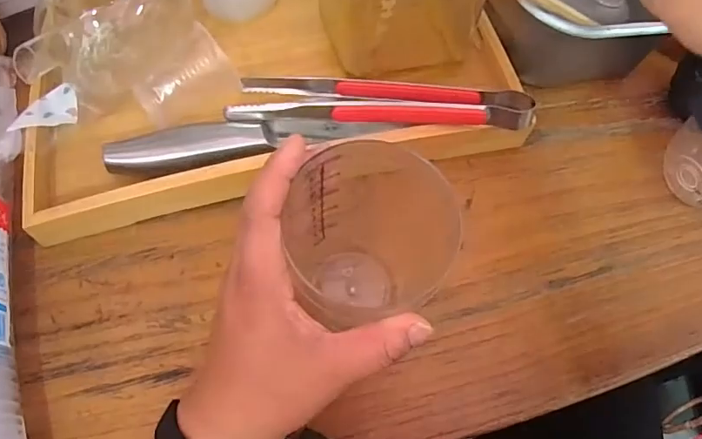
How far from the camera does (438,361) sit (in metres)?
0.345

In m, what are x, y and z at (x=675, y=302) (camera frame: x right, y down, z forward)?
(0.261, 0.063, 0.373)

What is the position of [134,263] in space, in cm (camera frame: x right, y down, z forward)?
(-15.3, 2.8, 35.5)

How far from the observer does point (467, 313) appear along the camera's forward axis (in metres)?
0.357

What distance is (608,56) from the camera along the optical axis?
430mm

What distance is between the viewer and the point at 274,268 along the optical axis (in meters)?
0.235

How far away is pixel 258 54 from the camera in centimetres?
43.0

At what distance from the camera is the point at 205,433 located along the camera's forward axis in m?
0.242

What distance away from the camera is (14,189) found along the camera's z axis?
363 mm

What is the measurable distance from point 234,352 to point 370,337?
0.064m

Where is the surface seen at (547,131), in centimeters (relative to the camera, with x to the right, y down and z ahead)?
(16.4, -7.7, 42.8)

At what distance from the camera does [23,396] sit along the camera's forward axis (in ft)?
1.021

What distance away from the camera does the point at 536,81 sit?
0.441m
